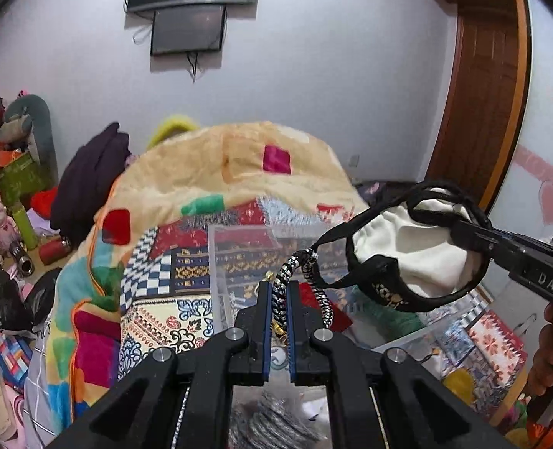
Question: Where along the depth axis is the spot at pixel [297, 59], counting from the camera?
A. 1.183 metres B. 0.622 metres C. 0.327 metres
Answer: A. 1.183 metres

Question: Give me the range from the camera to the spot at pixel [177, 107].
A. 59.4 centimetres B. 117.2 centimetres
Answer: B. 117.2 centimetres

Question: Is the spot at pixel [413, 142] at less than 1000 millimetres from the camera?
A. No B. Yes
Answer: A. No

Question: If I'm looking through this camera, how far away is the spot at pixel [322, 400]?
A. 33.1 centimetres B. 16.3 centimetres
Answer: B. 16.3 centimetres

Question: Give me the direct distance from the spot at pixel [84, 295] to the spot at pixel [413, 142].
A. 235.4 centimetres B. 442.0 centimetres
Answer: A. 235.4 centimetres

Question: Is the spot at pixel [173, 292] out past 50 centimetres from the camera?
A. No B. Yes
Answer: A. No

